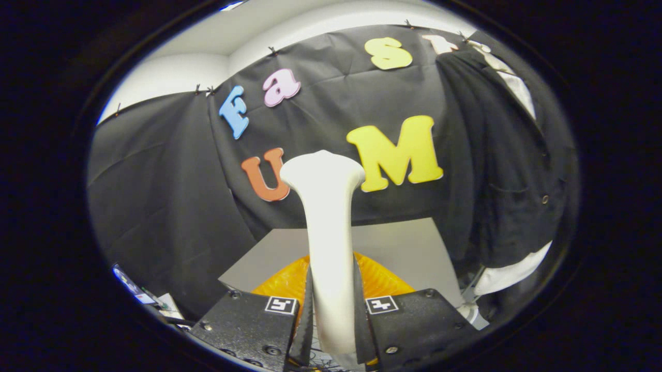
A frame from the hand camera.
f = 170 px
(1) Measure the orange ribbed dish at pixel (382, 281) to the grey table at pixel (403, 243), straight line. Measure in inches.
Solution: Approximately 10 in.
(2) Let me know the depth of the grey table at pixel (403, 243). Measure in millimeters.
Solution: Roughly 313 mm.
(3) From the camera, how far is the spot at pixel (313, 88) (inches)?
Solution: The camera is 23 in from the spot at pixel (313, 88).
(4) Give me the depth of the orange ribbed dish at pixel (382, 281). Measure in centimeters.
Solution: 8 cm.
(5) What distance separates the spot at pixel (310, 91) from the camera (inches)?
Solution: Approximately 23 in.
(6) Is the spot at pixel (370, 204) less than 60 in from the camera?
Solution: yes
